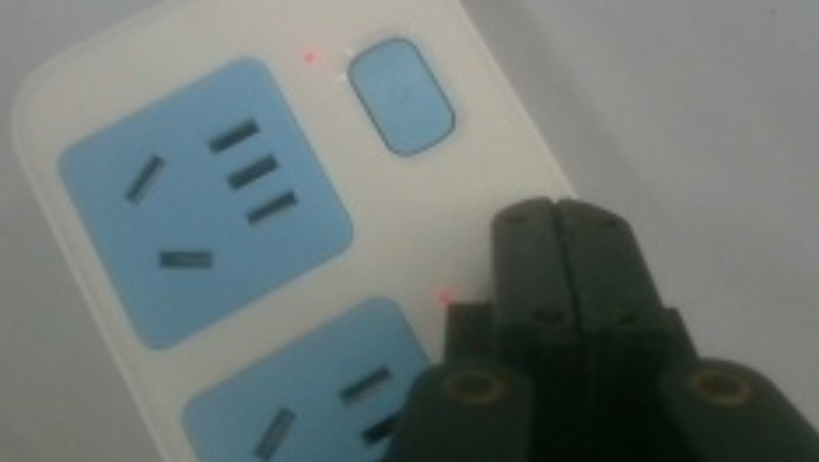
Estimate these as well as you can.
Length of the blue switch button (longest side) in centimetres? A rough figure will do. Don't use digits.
Two centimetres.

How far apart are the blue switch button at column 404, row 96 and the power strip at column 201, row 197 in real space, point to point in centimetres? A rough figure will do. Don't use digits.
Three centimetres.

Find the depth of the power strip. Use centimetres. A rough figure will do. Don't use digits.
Eleven centimetres.

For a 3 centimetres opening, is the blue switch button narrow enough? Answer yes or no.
Yes.

